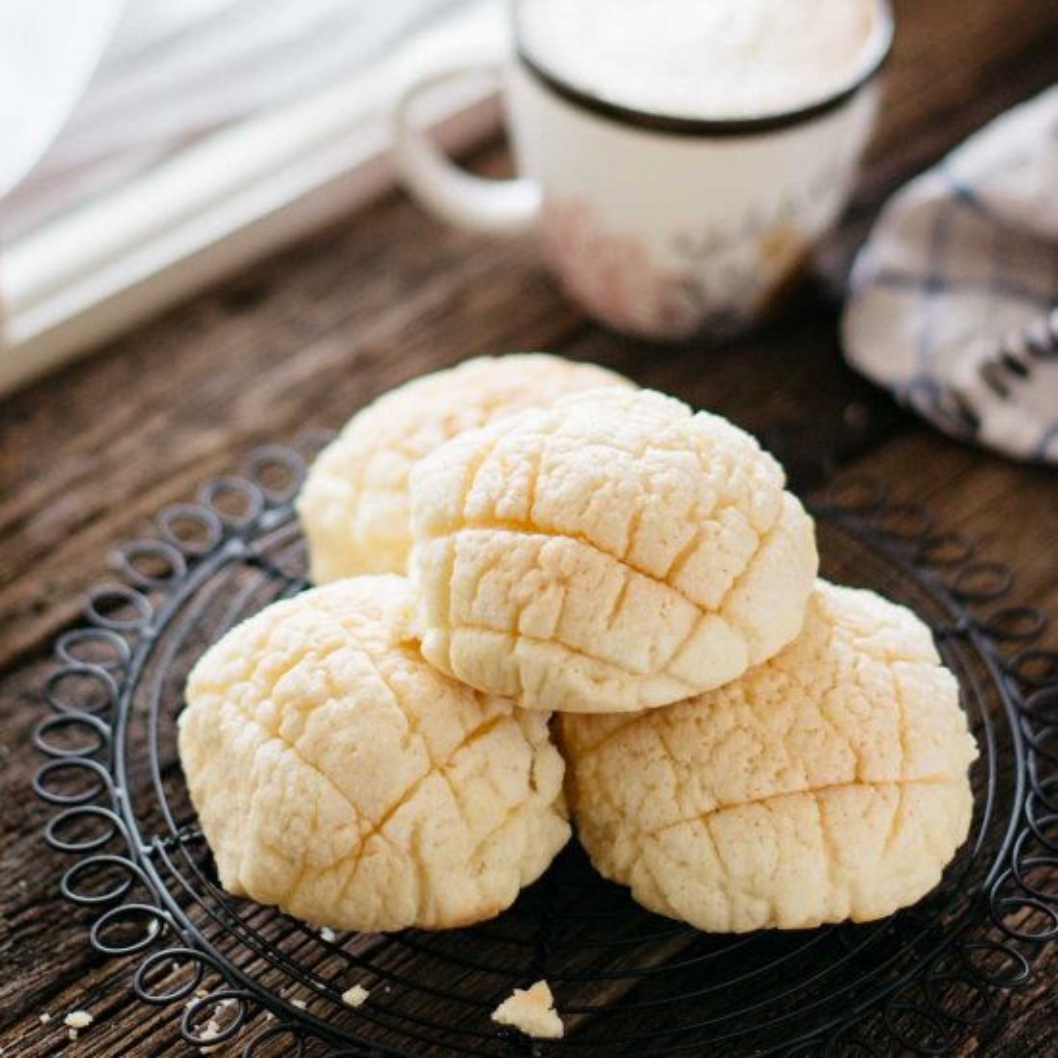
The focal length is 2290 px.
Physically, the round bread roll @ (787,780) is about 3 inches in length.
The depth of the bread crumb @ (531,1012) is 19 inches.
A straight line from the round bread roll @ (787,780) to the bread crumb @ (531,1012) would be 3 inches long.
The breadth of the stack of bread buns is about 6 inches.
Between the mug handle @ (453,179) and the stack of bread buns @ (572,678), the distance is 11 inches.
